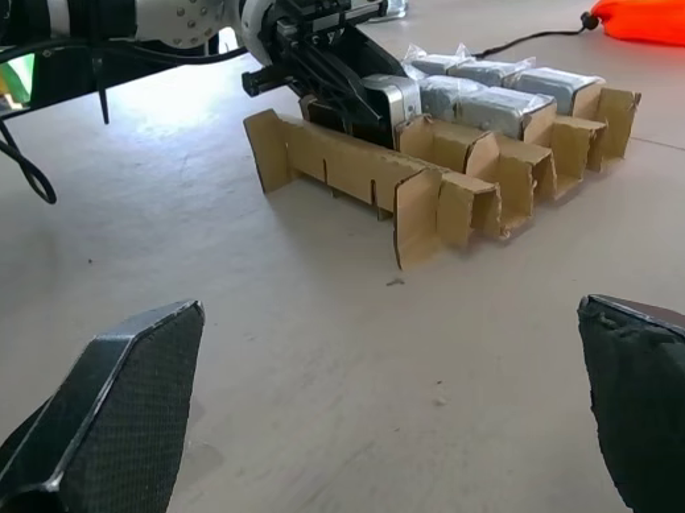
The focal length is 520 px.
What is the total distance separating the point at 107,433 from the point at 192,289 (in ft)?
0.706

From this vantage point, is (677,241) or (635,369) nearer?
(635,369)

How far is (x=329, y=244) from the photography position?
28.9cm

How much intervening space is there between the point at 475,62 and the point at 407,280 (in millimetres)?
176

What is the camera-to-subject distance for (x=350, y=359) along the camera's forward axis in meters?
0.214

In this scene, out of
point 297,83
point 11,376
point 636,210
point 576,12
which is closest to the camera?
point 11,376

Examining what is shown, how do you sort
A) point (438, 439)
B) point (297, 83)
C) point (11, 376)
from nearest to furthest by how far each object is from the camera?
point (438, 439), point (11, 376), point (297, 83)

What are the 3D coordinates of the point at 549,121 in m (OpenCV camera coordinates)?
(0.112, -0.073, 0.286)

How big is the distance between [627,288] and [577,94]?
12.6 cm

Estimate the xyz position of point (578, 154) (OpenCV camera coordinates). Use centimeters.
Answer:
(12.7, -5.5, 28.3)

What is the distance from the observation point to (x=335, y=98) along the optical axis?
0.301m

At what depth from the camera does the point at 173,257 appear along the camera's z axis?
0.301 meters

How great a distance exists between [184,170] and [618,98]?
299mm

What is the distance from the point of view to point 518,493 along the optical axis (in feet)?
0.506

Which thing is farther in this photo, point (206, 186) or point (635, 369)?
point (206, 186)

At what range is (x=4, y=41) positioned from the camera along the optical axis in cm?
30.5

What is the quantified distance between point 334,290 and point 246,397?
0.072 m

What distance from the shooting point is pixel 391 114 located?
287 millimetres

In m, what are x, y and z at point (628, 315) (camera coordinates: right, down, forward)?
(0.045, 0.009, 0.082)

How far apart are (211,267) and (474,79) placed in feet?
0.666

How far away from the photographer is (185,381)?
9.2cm

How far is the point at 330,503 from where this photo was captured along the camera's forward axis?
16.1cm
